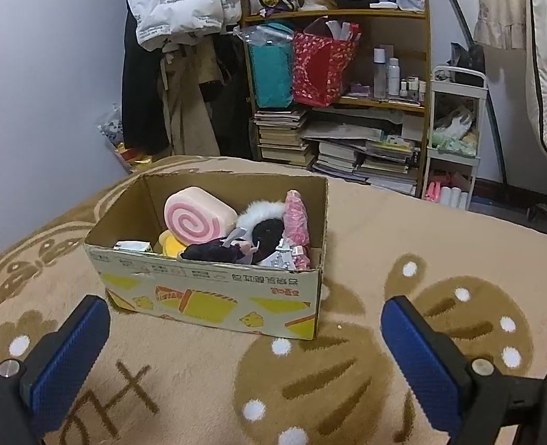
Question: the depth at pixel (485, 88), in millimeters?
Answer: 795 millimeters

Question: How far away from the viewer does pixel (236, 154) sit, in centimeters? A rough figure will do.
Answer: 145 centimeters

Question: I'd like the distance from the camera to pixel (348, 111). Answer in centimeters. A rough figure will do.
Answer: 116 centimeters

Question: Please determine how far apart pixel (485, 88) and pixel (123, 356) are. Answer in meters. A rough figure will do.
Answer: 1.12 meters

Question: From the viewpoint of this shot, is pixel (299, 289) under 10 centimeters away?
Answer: no

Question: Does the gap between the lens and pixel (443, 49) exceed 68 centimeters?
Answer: yes

